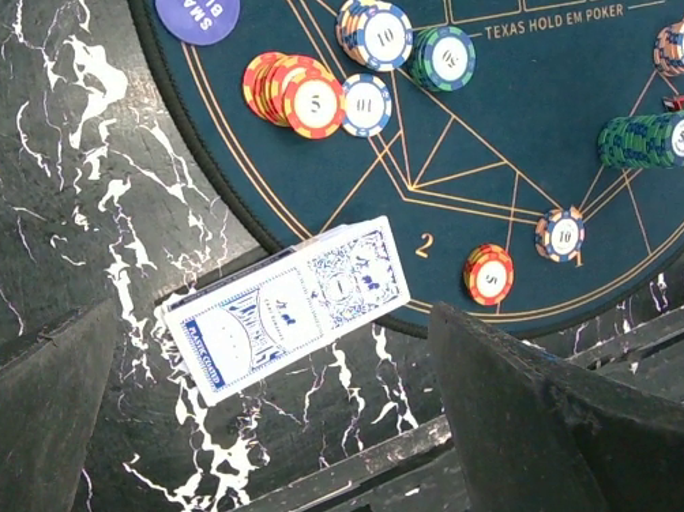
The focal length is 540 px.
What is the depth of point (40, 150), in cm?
28.9
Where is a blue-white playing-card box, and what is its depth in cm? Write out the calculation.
Location: (243, 327)
Endpoints: (182, 358), (396, 256)
Size in the image = sqrt((396 - 182)^2 + (358 - 256)^2) = 237 px
Real size ≈ 14.9 cm
Depth = focal length * real size / size in the image = 540 * 14.9 / 237 = 33.9 cm
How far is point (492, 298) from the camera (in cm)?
39.4
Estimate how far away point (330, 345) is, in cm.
37.0
